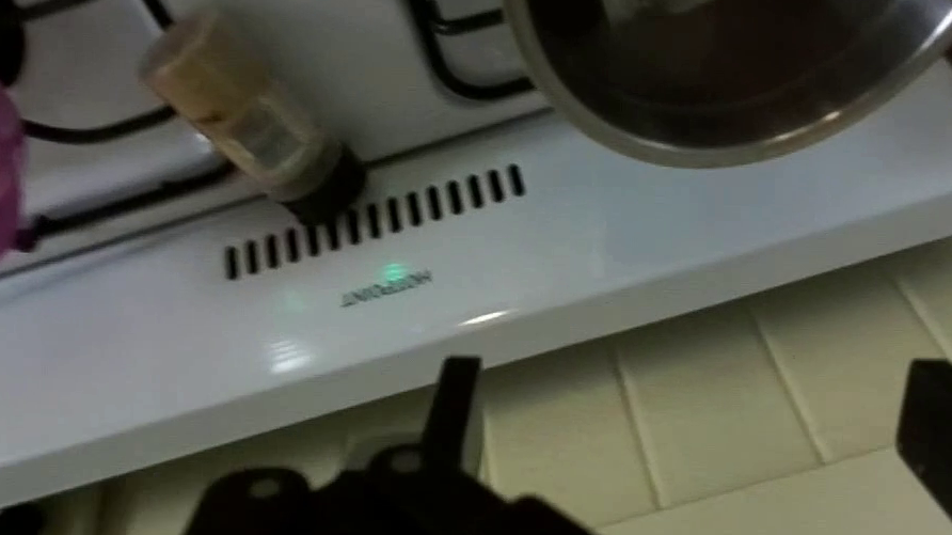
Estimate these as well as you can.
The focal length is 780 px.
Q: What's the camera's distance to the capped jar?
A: 34.3 centimeters
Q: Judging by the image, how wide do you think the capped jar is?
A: 4.2 centimeters
